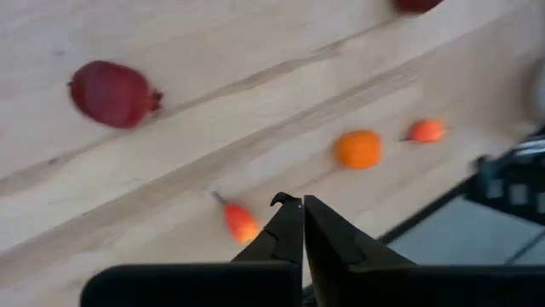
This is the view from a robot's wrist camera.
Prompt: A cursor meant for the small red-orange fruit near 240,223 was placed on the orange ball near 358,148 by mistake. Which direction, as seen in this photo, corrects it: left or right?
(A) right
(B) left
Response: (B)

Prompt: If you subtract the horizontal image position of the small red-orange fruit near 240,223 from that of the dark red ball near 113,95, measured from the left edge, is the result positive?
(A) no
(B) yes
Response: (A)

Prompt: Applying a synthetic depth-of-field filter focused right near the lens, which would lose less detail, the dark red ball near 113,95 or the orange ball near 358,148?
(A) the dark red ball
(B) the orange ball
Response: (A)

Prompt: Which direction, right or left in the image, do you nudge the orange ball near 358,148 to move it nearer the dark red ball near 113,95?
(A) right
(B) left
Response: (B)

